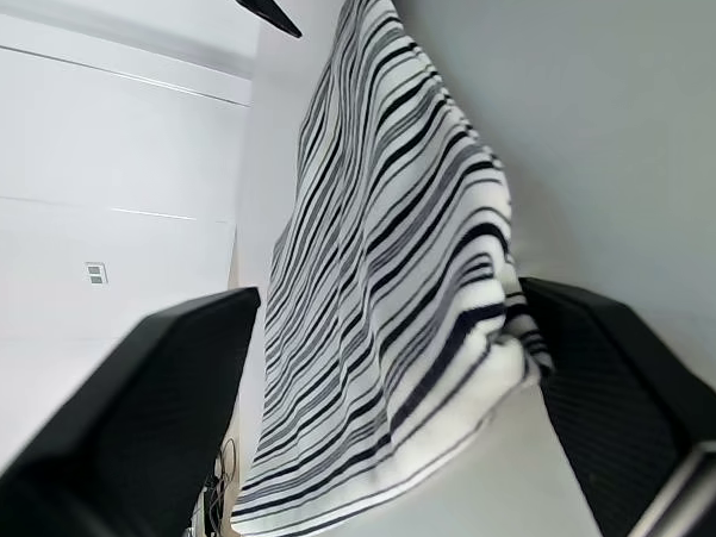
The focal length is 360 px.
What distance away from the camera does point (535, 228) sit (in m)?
0.112

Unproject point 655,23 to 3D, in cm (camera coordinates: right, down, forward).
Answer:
(7.3, -6.0, 8.8)

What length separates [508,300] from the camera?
0.282ft

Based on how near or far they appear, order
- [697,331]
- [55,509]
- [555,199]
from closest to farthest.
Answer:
[55,509]
[697,331]
[555,199]

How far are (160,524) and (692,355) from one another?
0.111 m

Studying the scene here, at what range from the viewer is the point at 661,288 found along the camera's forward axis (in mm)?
82

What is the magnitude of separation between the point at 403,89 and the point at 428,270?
0.224ft

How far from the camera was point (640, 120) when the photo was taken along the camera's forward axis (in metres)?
0.090

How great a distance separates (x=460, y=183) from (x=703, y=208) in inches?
2.23

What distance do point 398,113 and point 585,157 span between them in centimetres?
6.4

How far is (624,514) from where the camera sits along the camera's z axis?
0.058 meters

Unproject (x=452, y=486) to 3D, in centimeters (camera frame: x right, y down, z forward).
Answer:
(3.5, 8.2, 13.3)

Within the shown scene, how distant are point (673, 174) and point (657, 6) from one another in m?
0.043

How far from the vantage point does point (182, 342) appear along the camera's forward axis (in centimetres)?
6.6

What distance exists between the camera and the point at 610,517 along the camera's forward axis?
0.204 feet

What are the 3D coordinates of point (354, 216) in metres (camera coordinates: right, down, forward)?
(-0.001, -0.023, 0.161)

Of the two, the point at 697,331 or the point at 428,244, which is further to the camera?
the point at 428,244

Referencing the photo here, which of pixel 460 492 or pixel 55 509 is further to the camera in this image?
pixel 460 492

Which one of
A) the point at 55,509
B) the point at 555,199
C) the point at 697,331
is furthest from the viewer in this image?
the point at 555,199

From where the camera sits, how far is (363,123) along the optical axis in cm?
15.4

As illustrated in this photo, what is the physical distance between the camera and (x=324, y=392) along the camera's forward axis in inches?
7.58

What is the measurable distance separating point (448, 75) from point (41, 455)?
0.162m
